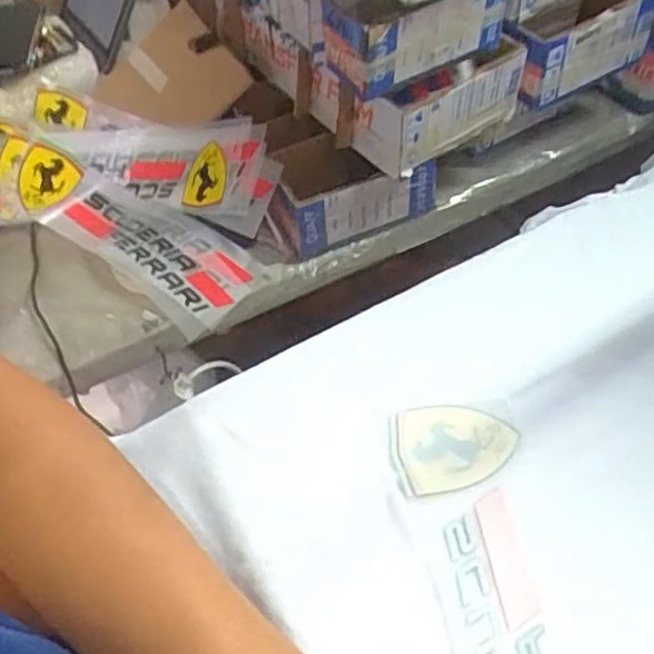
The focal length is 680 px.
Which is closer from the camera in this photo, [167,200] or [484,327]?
[484,327]

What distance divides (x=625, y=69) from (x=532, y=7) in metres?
0.177

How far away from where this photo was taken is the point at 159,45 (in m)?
0.823

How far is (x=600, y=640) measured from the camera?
359 millimetres

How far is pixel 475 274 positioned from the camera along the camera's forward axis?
524mm

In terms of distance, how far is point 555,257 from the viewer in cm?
53.0

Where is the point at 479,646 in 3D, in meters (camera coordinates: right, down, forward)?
(0.079, 0.166, 0.353)

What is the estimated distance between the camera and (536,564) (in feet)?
1.254

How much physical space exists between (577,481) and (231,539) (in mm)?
211

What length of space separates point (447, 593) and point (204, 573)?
0.137 metres

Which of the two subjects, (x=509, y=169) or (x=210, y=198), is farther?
(x=509, y=169)

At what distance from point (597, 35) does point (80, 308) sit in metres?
0.597

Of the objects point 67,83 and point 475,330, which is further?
point 67,83

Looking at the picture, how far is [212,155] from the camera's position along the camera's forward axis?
0.726 m

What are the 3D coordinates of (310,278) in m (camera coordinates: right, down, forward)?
(-0.017, -0.052, 0.735)

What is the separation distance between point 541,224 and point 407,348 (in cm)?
15.3

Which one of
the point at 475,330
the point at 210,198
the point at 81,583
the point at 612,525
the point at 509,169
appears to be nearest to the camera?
the point at 81,583

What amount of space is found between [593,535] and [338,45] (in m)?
0.450

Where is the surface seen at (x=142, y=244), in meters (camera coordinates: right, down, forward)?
(-0.196, -0.088, 0.723)

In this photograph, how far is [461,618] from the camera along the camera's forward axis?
362mm

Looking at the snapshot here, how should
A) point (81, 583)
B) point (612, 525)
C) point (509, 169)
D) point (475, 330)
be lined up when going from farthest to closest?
point (509, 169) > point (475, 330) > point (612, 525) > point (81, 583)

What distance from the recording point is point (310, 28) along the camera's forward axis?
638 millimetres

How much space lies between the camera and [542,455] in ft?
1.384
